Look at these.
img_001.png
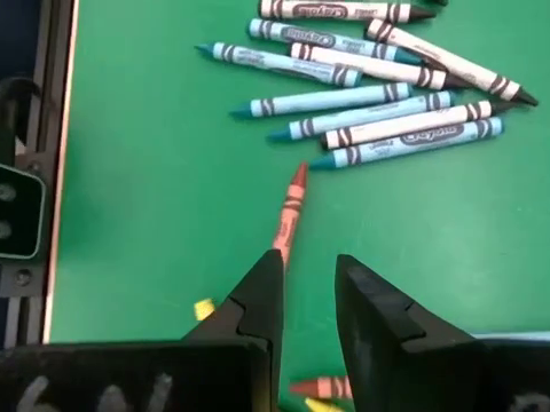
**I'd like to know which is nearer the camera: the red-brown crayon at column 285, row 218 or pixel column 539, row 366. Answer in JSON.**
{"answer": "pixel column 539, row 366"}

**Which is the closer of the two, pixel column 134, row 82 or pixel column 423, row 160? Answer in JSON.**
{"answer": "pixel column 423, row 160"}

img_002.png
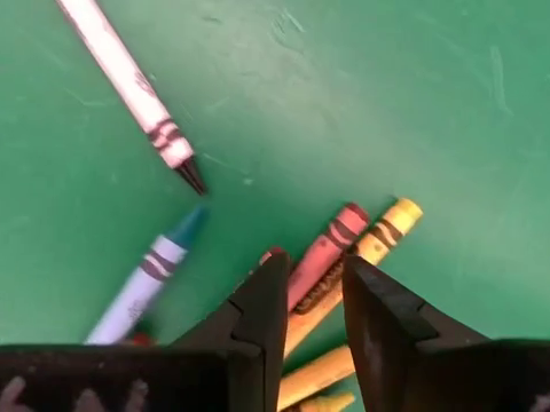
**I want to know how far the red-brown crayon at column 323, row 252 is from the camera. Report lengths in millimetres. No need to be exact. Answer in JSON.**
{"answer_mm": 120}

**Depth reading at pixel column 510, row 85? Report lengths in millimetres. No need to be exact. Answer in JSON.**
{"answer_mm": 130}

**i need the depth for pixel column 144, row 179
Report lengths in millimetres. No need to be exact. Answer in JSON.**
{"answer_mm": 117}

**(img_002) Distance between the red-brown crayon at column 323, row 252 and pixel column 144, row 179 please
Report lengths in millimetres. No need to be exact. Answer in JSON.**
{"answer_mm": 62}

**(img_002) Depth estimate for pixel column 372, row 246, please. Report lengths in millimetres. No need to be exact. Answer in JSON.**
{"answer_mm": 121}

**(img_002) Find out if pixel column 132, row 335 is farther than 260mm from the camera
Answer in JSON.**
{"answer": false}

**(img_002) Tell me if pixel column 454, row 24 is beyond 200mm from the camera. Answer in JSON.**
{"answer": false}

